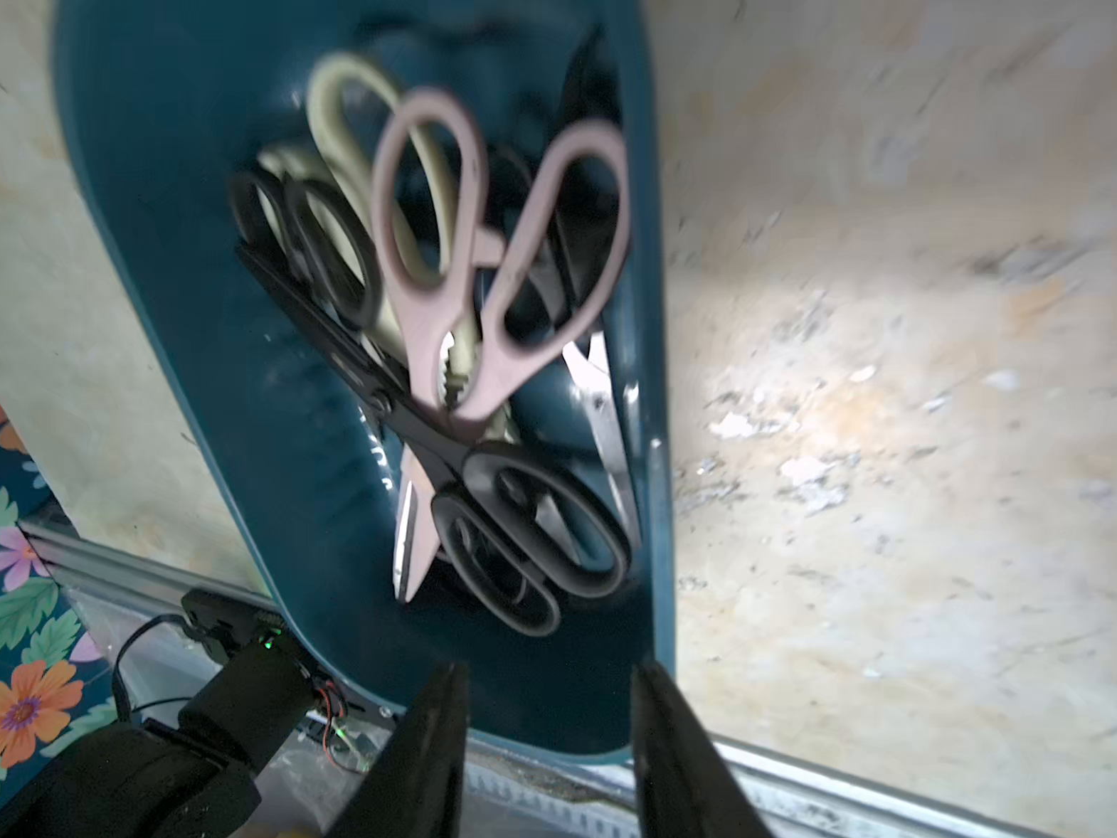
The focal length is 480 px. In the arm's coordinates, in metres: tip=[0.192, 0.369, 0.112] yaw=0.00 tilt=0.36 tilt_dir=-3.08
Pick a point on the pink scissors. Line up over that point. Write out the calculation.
Pink scissors: at (431, 306)
Where the gripper would land: (624, 450)
Gap right in the image ≈ -0.056 m
Gap up in the image ≈ 0.050 m
Image right, in the arm's axes = (cos(yaw), sin(yaw)) = (cos(0.00), sin(0.00)) = (1.000, 0.000)
Image up, in the arm's axes = (-sin(yaw), cos(yaw)) = (0.000, 1.000)
Move = gap right × image right + gap up × image up = -0.056 × (1.000, 0.000) + 0.050 × (0.000, 1.000) = (-0.056, 0.050) m
Goal = tip + move = (0.192, 0.369) + (-0.056, 0.050) = (0.136, 0.419) m
Distance to move = √((-0.056)² + 0.050²) = 0.075 m
Lined up already (within 0.02 m)? 0.075 ≥ 0.02, so no
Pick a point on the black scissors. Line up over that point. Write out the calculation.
Black scissors: at (484, 475)
Where the gripper would land: (624, 450)
Gap right in the image ≈ -0.041 m
Gap up in the image ≈ -0.003 m
Image right, in the arm's axes = (cos(yaw), sin(yaw)) = (cos(0.00), sin(0.00)) = (1.000, 0.000)
Image up, in the arm's axes = (-sin(yaw), cos(yaw)) = (0.000, 1.000)
Move = gap right × image right + gap up × image up = -0.041 × (1.000, 0.000) + (-0.003) × (0.000, 1.000) = (-0.041, -0.003) m
Goal = tip + move = (0.192, 0.369) + (-0.041, -0.003) = (0.151, 0.366) m
Distance to move = √((-0.041)² + (-0.003)²) = 0.041 m
Lined up already (within 0.02 m)? 0.041 ≥ 0.02, so no
